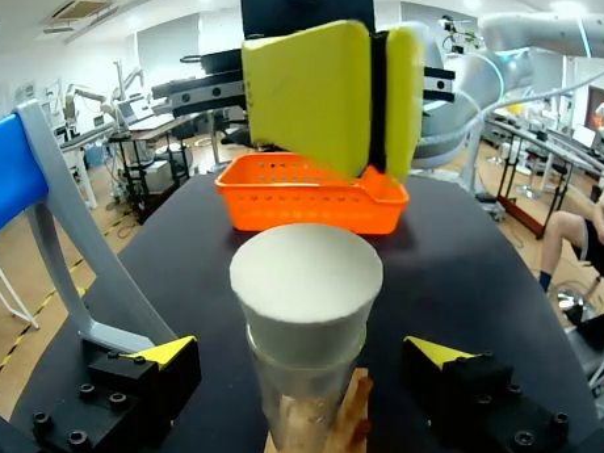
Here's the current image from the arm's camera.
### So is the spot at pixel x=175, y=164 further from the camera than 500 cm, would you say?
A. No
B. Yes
A

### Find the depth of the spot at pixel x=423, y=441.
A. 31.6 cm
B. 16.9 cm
B

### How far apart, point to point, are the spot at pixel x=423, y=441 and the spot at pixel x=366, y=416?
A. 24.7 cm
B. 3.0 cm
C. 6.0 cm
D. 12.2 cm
C

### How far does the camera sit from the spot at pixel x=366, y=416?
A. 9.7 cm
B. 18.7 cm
B

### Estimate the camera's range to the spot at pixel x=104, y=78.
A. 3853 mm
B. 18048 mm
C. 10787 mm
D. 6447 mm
A

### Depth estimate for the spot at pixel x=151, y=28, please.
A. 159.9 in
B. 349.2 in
A

